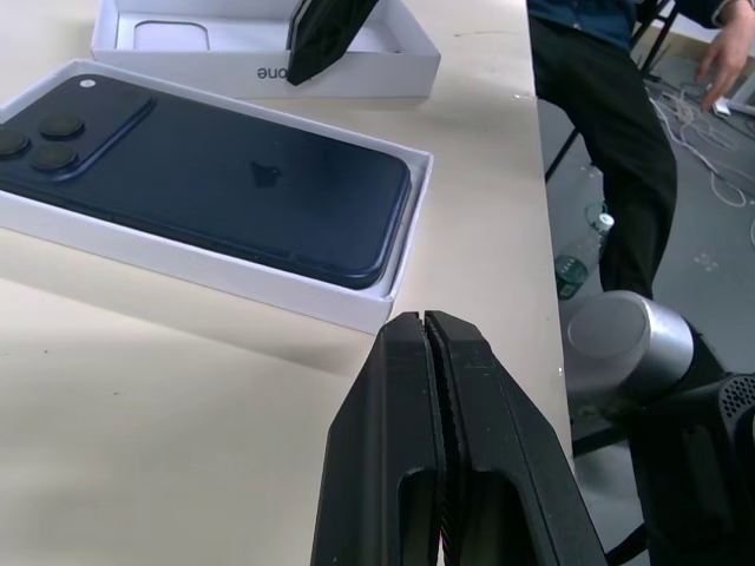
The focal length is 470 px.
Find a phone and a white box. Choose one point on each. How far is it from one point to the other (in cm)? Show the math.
Phone: at (69, 153), depth ≈ 15.8 cm
White box: at (362, 311), depth ≈ 15.4 cm
Offset in the image plane ≈ 11.5 cm
Depth offset = 15.8 - 15.4 = 0.4 cm
Straight-line distance = sqrt(offset in the image plane^2 + depth offset^2) = sqrt(11.5^2 + 0.4^2) = 11.5 cm
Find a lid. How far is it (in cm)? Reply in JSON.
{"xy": [323, 28], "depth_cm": 21.9}
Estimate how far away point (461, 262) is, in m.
0.20
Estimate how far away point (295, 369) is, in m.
0.15
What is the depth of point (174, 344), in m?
0.15
